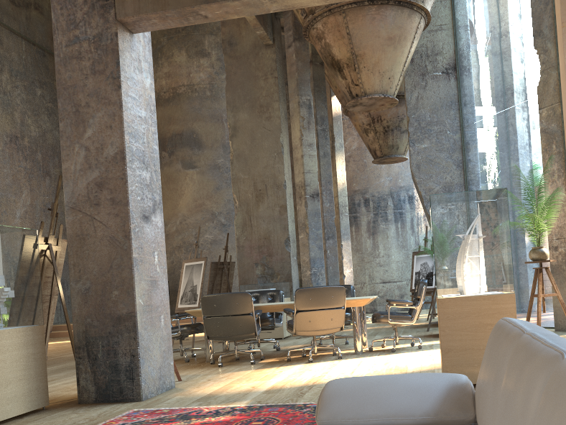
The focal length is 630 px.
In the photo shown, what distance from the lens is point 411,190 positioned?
18.6m

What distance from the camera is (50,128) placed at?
20.2m

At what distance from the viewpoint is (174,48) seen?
20.5 meters

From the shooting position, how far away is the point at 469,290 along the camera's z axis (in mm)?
32175

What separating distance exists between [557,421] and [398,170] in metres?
18.0

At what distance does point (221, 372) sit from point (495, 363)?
544cm

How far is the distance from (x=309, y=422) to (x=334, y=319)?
3448mm

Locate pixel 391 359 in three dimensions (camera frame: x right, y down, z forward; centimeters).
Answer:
(122, 165, 694)

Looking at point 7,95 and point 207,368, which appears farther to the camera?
point 7,95

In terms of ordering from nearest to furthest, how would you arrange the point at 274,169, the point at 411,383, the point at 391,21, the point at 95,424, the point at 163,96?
the point at 411,383
the point at 95,424
the point at 391,21
the point at 274,169
the point at 163,96

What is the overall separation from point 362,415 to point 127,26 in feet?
15.6

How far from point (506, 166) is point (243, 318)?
39366 millimetres

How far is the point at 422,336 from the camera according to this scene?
9.48 metres

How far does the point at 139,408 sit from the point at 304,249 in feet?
21.9

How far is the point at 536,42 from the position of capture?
9.25 meters

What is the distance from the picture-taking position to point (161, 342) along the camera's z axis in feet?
19.3

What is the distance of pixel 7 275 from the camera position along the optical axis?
44.0m

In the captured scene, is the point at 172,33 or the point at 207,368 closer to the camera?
the point at 207,368

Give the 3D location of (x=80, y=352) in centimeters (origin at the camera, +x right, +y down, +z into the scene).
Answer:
(-179, 124, 555)

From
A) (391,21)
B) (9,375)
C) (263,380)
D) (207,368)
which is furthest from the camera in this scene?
(391,21)

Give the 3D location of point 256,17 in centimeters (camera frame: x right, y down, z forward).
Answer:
(-45, -342, 1167)

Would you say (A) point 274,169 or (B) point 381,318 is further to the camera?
(A) point 274,169

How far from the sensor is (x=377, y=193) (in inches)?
730
